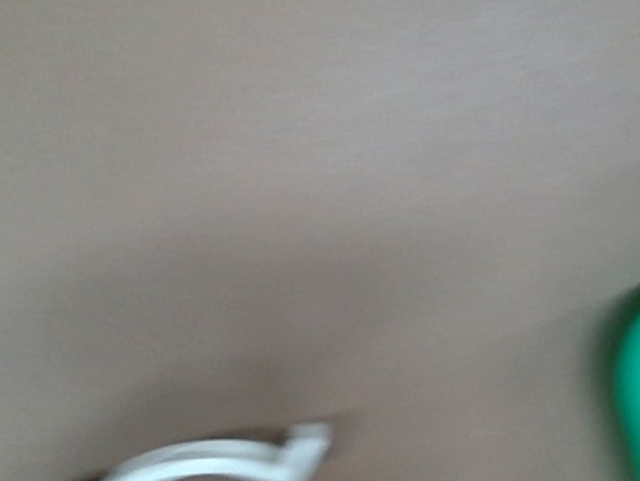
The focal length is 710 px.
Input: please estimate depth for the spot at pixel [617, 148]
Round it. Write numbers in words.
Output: Ten inches.
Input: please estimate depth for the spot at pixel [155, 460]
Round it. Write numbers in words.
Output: Eleven inches.
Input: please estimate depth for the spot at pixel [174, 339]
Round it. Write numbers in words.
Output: Ten inches.
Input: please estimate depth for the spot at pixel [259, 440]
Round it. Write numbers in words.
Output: Eleven inches.
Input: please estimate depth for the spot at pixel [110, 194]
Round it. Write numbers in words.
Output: Ten inches.
